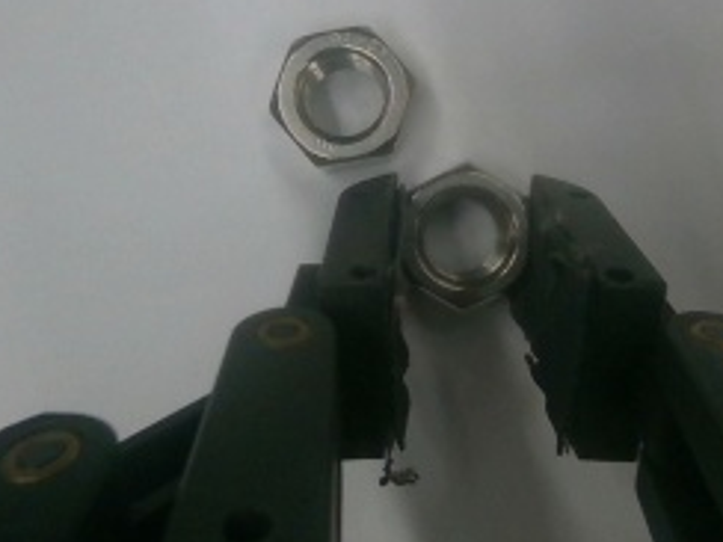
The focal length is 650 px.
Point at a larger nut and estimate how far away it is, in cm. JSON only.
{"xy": [336, 51], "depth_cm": 10.6}
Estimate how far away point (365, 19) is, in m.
0.113
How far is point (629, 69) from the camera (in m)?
0.112
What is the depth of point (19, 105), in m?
0.114
